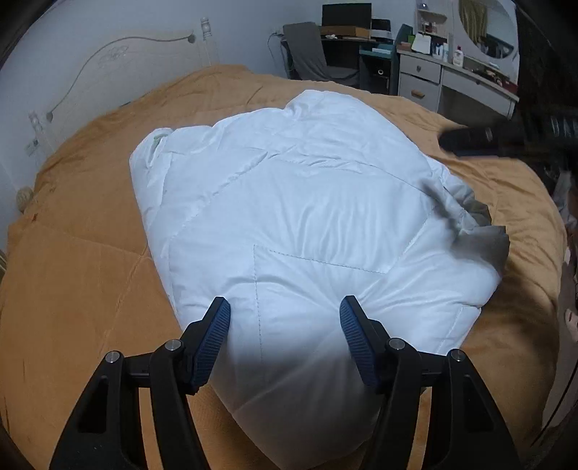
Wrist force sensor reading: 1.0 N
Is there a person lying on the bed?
No, nobody is lying on the bed.
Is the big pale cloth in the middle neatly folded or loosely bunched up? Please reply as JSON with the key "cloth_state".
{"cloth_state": "loosely bunched up"}
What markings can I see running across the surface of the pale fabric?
Thin stitched seam lines
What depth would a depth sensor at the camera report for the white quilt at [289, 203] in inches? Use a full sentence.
The range from the camera to the white quilt at [289, 203] is 5.9 inches.
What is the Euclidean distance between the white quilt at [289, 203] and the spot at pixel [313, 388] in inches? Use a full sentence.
Taking depth into account, the white quilt at [289, 203] and the spot at pixel [313, 388] are 4.5 inches apart.
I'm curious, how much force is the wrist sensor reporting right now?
1.0 N
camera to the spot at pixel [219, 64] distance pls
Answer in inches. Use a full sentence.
In this image, the depth of the spot at pixel [219, 64] is roughly 45.5 inches.
